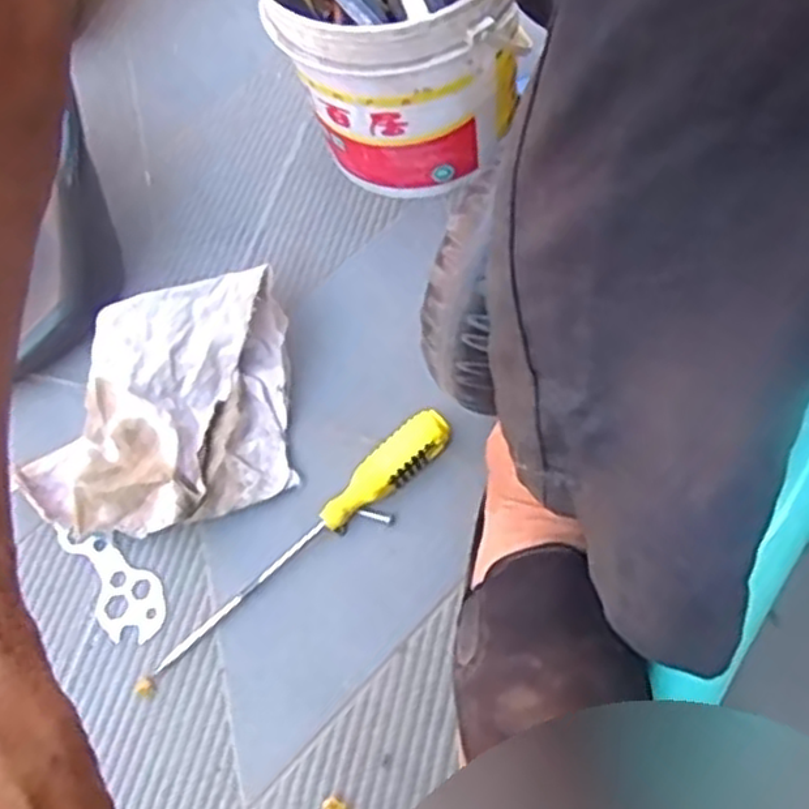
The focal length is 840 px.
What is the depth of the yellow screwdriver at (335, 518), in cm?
56.6
